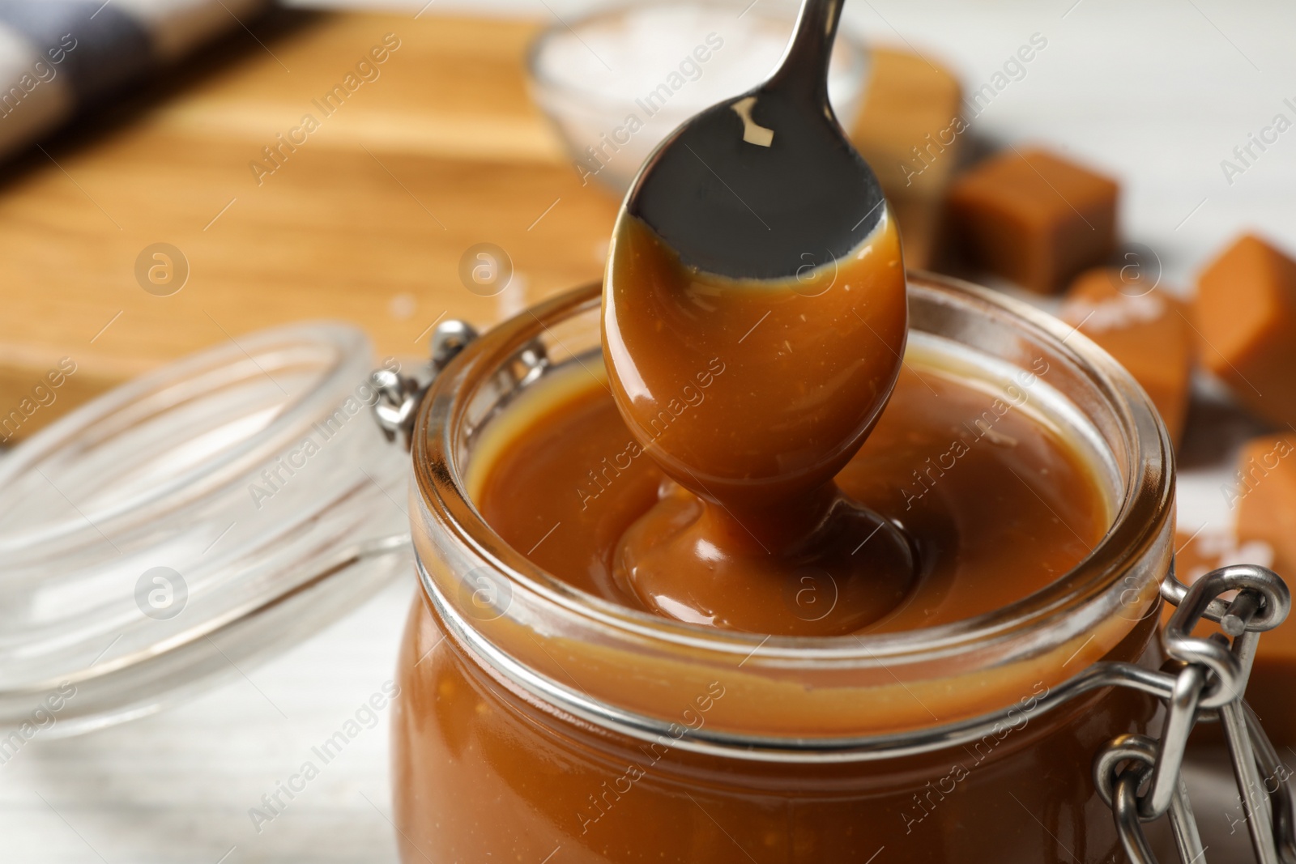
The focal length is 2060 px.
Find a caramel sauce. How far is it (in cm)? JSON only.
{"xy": [905, 475], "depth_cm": 21.8}
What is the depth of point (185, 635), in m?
0.238
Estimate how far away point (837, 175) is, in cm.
20.0
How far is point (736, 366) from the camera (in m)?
0.194
